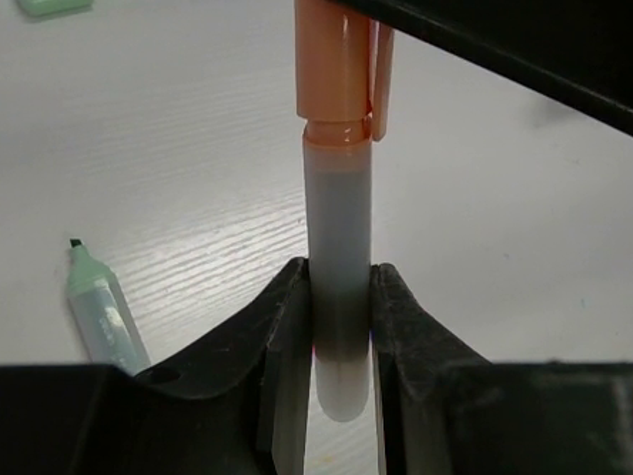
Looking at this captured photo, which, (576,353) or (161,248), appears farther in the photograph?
(576,353)

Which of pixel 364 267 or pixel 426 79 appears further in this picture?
pixel 426 79

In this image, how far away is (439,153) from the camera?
39.9 cm

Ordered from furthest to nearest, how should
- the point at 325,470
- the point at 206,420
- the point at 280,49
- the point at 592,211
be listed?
the point at 592,211 > the point at 280,49 > the point at 325,470 > the point at 206,420

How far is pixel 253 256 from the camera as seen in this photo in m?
0.328

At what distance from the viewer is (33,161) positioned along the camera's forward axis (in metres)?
0.314

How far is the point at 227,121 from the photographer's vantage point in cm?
35.9

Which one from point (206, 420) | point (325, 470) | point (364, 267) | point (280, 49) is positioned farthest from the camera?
point (280, 49)

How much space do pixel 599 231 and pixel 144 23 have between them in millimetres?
361

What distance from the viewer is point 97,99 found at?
0.339 meters

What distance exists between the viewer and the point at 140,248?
311mm

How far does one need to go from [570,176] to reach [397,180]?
15.6 cm

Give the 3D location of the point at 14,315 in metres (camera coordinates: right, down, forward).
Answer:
(-0.145, 0.037, 0.282)

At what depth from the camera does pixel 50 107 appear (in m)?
0.329

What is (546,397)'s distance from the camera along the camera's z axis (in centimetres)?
3.3

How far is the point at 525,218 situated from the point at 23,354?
0.322 metres

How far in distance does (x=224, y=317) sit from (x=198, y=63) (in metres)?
0.171

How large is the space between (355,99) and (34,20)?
32.0cm

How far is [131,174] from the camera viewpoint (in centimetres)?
32.7

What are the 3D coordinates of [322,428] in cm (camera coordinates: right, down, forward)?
(0.1, 3.8, 11.5)

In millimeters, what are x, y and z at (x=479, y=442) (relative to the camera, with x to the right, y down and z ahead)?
(9, 12, 32)

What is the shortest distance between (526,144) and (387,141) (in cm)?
12.3

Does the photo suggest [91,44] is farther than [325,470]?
Yes
